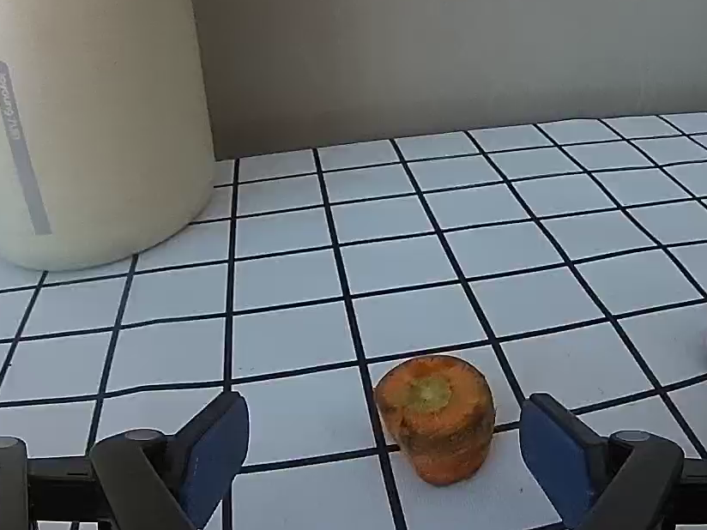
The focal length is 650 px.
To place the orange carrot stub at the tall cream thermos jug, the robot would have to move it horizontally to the left in the image.
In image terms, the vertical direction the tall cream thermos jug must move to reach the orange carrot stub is down.
